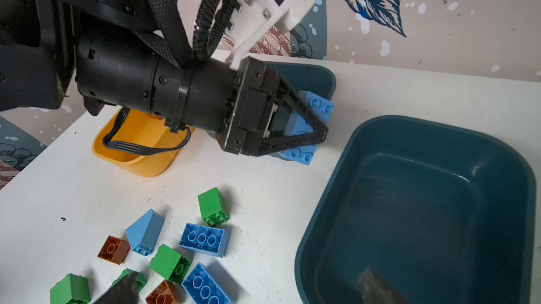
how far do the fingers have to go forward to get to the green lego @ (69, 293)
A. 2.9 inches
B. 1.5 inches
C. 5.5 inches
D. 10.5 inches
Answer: C
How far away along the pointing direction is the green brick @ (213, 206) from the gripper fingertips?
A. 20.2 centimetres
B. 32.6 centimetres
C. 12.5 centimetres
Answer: A
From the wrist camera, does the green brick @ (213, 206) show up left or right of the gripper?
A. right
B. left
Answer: B
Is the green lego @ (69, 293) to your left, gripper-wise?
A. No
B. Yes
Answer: B
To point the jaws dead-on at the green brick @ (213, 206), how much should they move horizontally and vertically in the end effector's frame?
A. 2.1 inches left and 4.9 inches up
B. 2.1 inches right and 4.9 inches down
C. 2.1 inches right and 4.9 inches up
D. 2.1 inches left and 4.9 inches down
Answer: D
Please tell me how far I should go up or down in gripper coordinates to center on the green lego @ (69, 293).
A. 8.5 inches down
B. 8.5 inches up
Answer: A
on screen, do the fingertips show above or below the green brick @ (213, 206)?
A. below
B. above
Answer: A
